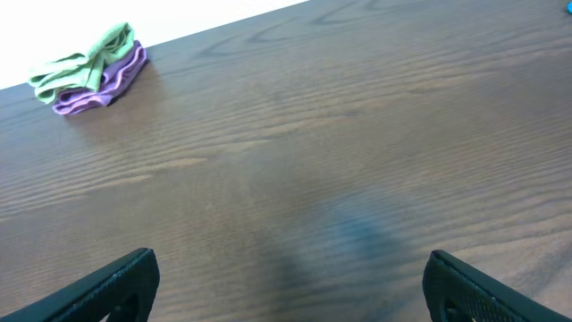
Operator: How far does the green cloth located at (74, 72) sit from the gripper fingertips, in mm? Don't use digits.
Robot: Four hundred thirty-one millimetres.
